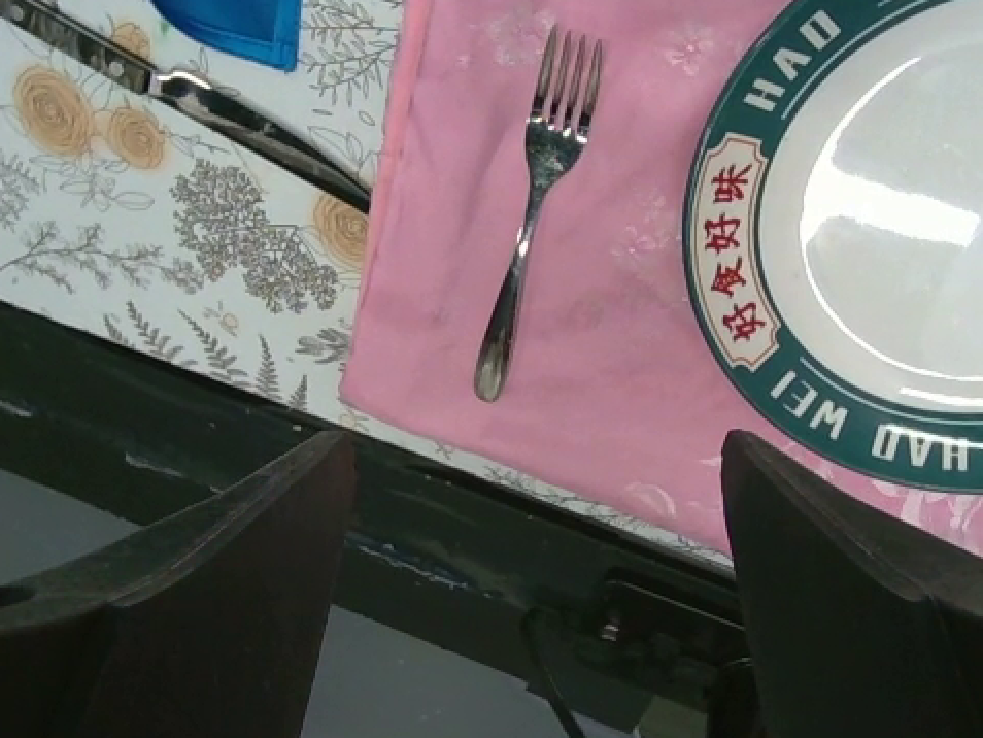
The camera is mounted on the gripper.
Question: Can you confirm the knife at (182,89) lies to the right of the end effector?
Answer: No.

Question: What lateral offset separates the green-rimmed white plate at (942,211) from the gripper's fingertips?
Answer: Roughly 0.136 m to the right for the green-rimmed white plate at (942,211).

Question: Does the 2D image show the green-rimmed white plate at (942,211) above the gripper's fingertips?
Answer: Yes.

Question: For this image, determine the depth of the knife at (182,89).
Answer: That's 0.327 m.

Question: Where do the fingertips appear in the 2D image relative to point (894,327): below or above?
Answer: The fingertips appear below point (894,327) in the 2D image.

